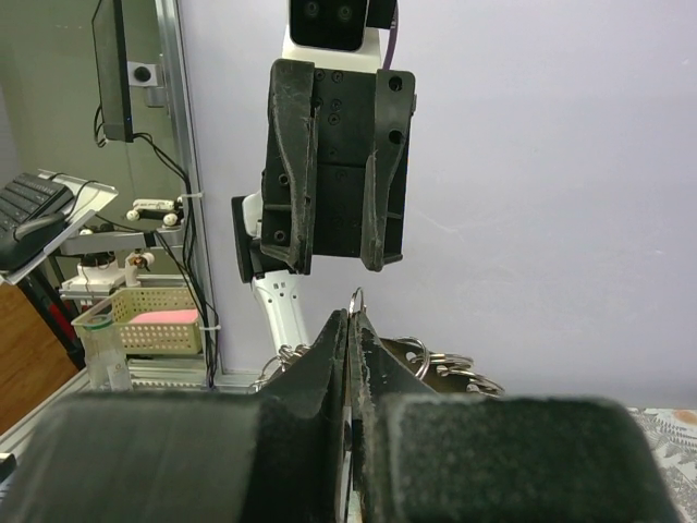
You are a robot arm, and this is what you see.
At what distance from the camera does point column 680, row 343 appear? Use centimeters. 78.6
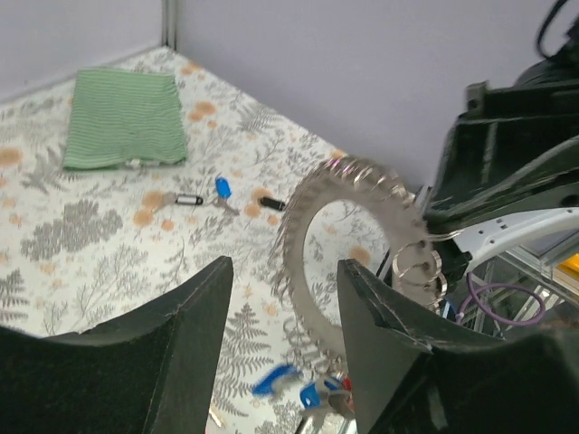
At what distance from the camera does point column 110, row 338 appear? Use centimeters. 6.3
